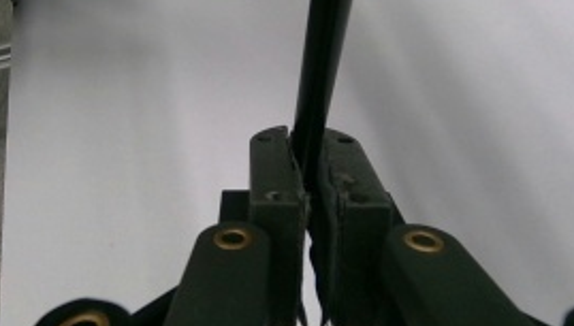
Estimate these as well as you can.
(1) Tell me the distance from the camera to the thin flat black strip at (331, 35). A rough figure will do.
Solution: Around 77 millimetres.
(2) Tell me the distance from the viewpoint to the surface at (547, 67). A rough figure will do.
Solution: Its depth is about 205 millimetres.
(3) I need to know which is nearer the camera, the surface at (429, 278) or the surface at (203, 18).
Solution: Closer: the surface at (429, 278)
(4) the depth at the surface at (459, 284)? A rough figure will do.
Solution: 64 millimetres from the camera.
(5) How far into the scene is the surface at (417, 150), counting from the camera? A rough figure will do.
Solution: Approximately 190 millimetres.
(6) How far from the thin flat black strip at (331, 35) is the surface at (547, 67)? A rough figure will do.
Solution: I'd say 167 millimetres.
